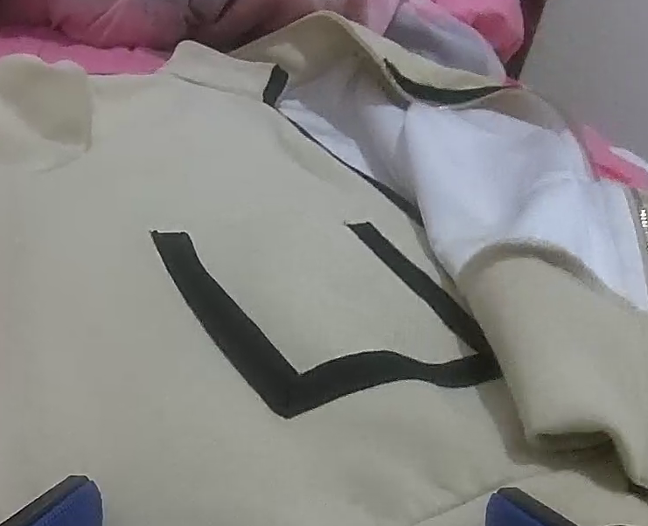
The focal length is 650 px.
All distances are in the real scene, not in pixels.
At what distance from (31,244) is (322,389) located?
0.386ft

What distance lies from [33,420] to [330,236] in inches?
6.80

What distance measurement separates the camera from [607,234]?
0.927 ft

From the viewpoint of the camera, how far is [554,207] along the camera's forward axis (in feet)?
0.95

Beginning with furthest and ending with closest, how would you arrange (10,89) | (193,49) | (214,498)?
(193,49)
(10,89)
(214,498)

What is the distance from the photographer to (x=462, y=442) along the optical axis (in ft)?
0.63

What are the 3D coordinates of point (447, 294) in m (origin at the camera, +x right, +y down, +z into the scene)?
(0.053, 0.013, 0.280)

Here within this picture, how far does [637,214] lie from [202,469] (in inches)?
9.50

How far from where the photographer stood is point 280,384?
19.8 cm

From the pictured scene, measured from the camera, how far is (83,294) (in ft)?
0.70

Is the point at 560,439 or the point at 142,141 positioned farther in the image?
the point at 142,141

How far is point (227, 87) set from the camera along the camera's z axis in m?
0.47

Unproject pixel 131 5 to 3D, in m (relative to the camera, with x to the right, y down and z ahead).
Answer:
(-0.171, -0.239, 0.549)

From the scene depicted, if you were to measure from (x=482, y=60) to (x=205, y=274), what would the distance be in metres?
0.59

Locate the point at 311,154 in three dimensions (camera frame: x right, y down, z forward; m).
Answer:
(-0.007, -0.067, 0.397)

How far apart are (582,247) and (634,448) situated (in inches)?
4.18

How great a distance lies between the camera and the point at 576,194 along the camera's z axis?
306mm

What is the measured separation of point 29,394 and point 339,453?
89 millimetres

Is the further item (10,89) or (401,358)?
(10,89)

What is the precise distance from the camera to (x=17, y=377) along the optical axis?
170 millimetres

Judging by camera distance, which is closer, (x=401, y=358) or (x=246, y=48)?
(x=401, y=358)

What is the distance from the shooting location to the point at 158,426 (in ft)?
0.56

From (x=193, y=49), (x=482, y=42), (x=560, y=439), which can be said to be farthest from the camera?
(x=482, y=42)
